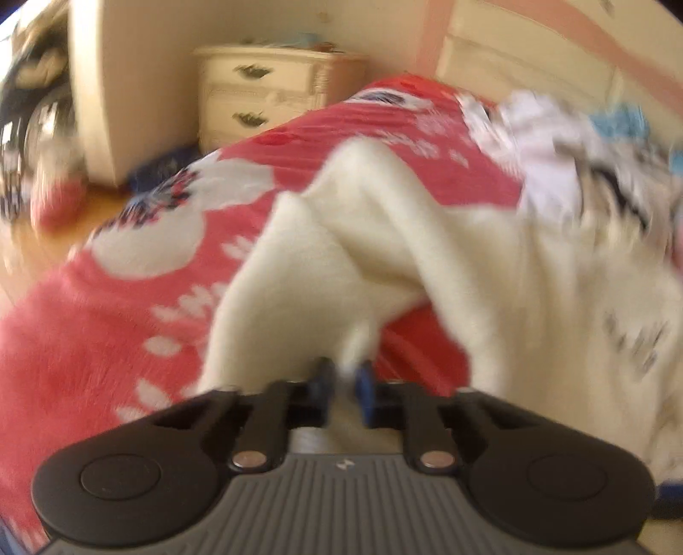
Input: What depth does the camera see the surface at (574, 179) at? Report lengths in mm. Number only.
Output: 316
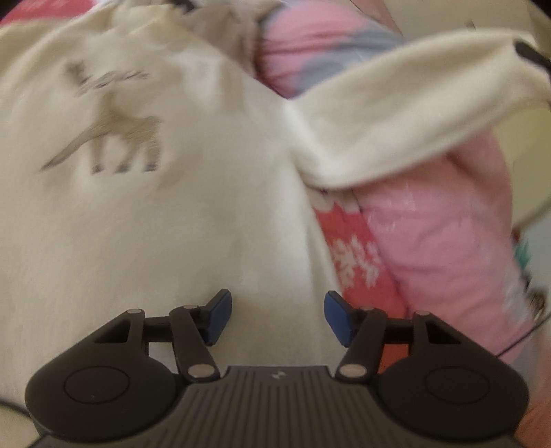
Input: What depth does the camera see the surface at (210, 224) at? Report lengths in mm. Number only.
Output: 185
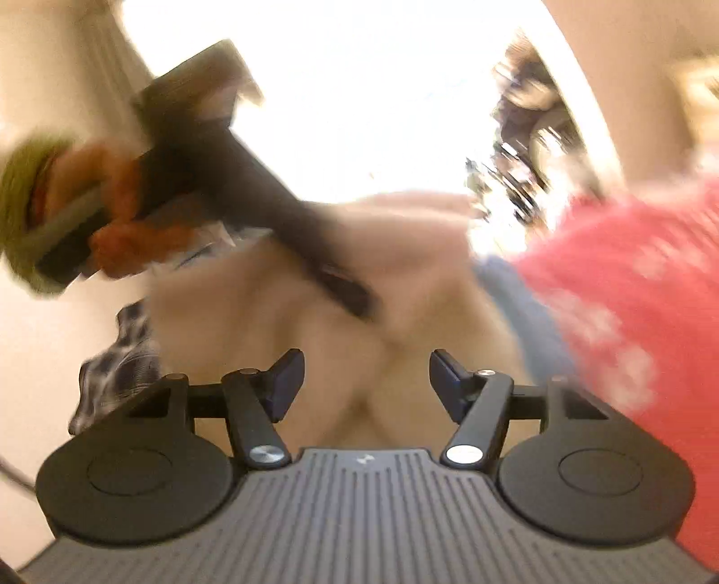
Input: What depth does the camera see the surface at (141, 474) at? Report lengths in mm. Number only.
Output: 46
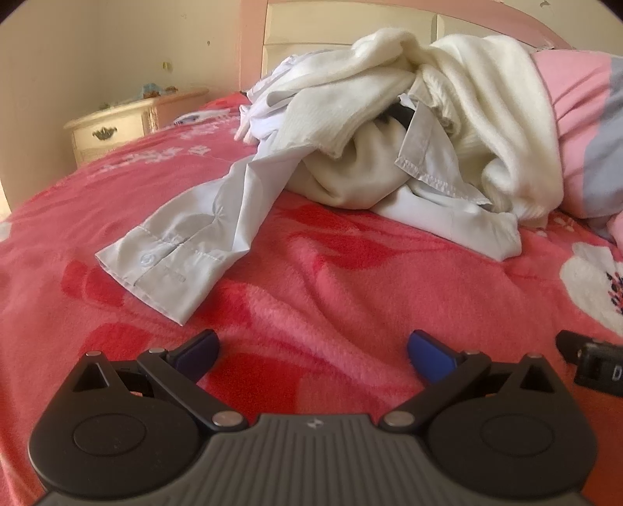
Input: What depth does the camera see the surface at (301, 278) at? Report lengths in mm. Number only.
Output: 169
